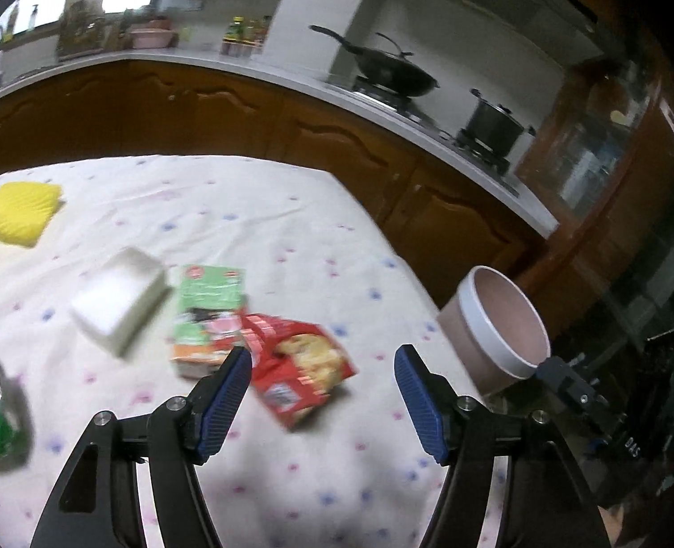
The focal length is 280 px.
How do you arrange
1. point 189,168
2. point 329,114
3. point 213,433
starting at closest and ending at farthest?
point 213,433
point 189,168
point 329,114

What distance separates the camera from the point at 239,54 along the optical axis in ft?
3.017

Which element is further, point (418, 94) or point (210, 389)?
point (418, 94)

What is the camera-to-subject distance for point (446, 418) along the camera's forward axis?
69 millimetres

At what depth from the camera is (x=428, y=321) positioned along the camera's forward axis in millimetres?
305

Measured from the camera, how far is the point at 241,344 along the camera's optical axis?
0.552ft

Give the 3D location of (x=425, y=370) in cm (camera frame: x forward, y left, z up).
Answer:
(9.4, -3.3, -3.6)

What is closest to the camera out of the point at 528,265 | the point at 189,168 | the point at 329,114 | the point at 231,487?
the point at 231,487

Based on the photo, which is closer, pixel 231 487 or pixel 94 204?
pixel 231 487

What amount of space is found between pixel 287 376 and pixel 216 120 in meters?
0.980

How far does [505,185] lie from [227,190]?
82.6 centimetres

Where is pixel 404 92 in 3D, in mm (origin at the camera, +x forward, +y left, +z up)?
(838, -260, 670)

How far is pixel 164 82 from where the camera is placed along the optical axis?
74.5 centimetres

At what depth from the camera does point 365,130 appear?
2.347 feet

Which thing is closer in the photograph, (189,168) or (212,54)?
(189,168)

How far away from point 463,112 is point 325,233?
1130 mm

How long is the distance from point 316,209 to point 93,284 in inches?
11.30

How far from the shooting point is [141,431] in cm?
5.9

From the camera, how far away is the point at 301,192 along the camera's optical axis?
38.8 centimetres

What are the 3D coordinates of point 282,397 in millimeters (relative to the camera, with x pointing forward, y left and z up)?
(147, 31, -72)

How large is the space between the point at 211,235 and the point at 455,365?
0.299 metres

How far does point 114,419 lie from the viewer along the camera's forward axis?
0.057 m

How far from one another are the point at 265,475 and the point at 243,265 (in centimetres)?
18.7
